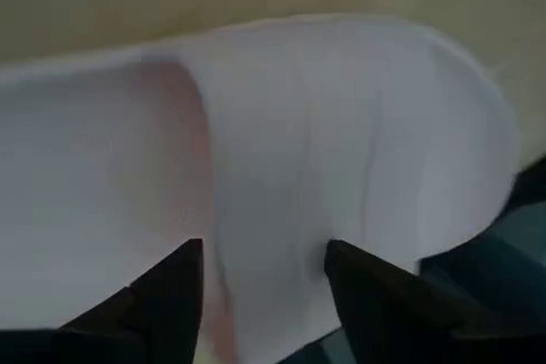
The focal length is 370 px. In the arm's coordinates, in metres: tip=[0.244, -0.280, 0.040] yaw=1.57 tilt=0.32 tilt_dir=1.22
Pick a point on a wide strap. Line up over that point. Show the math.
Wide strap: at (265, 159)
Going straight down, the gripper lands at: (267, 260)
Offset right in the picture ~ -0.001 m
Offset up in the picture ~ 0.031 m
Picture right, in the arm's axes = (cos(yaw), sin(yaw)) = (cos(1.57), sin(1.57)) = (0.001, 1.000)
Picture up, in the arm's axes = (-sin(yaw), cos(yaw)) = (-1.000, 0.001)
Move = offset right * picture right + offset up * picture up = -0.001 * (0.001, 1.000) + 0.031 * (-1.000, 0.001) = (-0.031, -0.001) m
Goal = tip + move = (0.244, -0.280) + (-0.031, -0.001) = (0.213, -0.281) m
Length of the move = sqrt((-0.031)**2 + (-0.001)**2) = 0.031 m
Lined up before moving (within 0.02 m)? 0.031 >= 0.02, so no
